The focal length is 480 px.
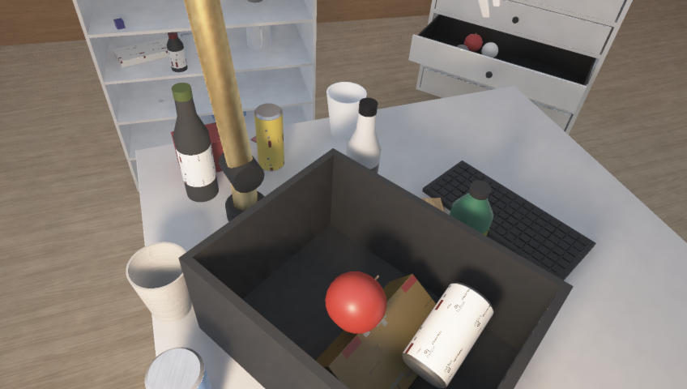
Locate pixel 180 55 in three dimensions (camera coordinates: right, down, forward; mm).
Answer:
(-529, -451, 1567)

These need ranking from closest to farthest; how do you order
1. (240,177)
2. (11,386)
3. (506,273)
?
(506,273) → (240,177) → (11,386)

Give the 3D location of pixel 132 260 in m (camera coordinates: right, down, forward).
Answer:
(-0.298, 0.093, 0.682)

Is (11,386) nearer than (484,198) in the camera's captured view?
No

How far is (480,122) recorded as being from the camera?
114.5cm

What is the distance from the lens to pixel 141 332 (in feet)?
4.789

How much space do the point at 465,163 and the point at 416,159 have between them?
0.103 meters

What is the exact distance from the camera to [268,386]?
652mm

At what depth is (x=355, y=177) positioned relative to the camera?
2.507ft

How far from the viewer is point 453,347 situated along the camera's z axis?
59.0 cm

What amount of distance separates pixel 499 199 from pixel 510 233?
0.090 metres

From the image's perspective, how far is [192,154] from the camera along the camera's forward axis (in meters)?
0.831

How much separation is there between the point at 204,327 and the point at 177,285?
0.082 m

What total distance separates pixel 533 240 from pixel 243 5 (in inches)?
49.12

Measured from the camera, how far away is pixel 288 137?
106.6cm

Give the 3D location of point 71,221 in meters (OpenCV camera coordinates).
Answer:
(-0.987, 0.099, 1.754)

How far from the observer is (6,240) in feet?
5.506

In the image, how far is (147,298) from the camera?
2.194ft

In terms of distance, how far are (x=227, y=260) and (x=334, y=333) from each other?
0.197 metres

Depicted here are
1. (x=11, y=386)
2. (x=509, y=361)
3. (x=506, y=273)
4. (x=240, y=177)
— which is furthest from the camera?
(x=11, y=386)

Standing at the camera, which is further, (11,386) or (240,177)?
(11,386)

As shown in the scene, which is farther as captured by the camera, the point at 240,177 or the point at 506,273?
the point at 240,177

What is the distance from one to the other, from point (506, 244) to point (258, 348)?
48.9 cm
